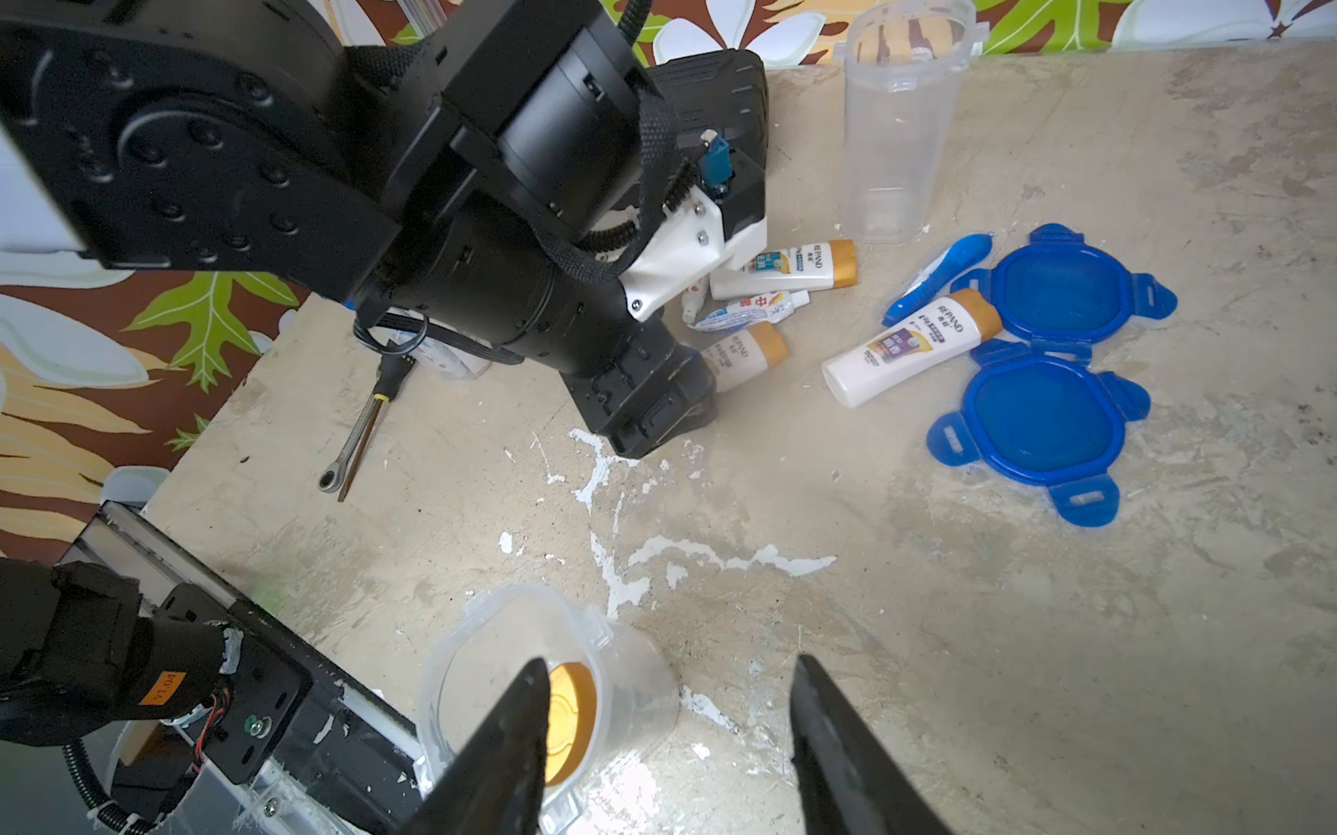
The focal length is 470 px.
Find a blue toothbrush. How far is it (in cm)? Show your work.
Location: (972, 248)
Endpoints: (884, 316), (991, 234)
Span in the image = √((991 − 884)² + (316 − 234)²) = 135 px
Real span ≈ 10.3 cm
Distance from the camera = focal length × real span ÷ span in the image = 470 × 10.3 ÷ 135 = 35.9 cm
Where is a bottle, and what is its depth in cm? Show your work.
Location: (954, 323)
Endpoints: (829, 386), (990, 305)
Span in the image = √((990 − 829)² + (386 − 305)²) = 180 px
Real span ≈ 12.3 cm
Distance from the camera = focal length × real span ÷ span in the image = 470 × 12.3 ÷ 180 = 32.1 cm
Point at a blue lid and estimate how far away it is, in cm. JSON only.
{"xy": [1065, 293], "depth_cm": 33.4}
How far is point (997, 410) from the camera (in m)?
0.309
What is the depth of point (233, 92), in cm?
11.3
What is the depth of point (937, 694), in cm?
26.0
